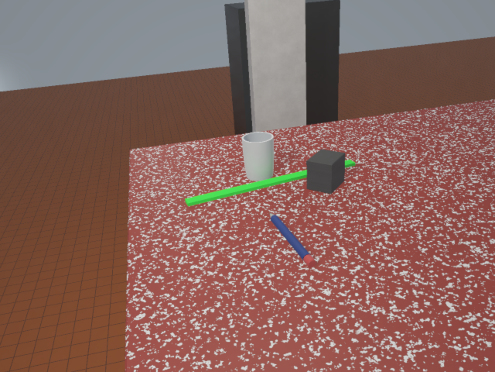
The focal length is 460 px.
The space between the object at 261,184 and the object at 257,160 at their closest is 0.7 centimetres.
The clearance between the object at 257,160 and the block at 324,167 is 6.4 centimetres.
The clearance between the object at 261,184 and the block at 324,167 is 0.8 centimetres.
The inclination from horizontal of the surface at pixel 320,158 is 1°.
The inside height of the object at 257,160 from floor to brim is 6.0 centimetres.
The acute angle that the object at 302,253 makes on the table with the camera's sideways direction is 71°.
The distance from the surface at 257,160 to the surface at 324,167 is 10.5 centimetres.
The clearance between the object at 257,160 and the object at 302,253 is 10.9 centimetres.
